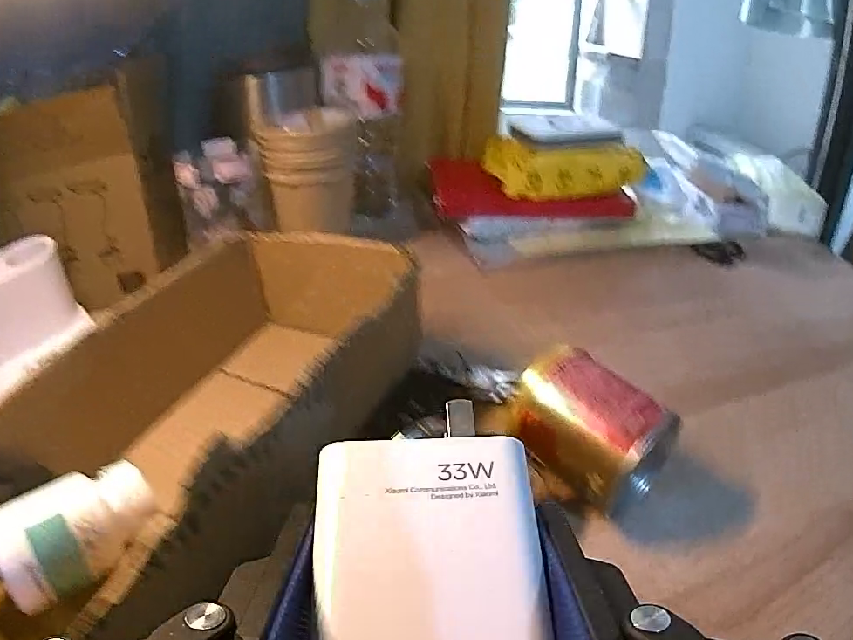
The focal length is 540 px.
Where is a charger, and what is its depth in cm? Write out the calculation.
Position in the image: (430, 571)
Opposite edges: (312, 570), (542, 549)
Span in the image = sqrt((542 - 312)**2 + (570 - 549)**2) = 231 px
Physical span ~ 4.5 cm
Depth = focal length * physical span / span in the image = 540 * 4.5 / 231 = 10.5 cm
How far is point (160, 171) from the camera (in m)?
0.364
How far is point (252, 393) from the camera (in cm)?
29.3
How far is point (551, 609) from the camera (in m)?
0.095
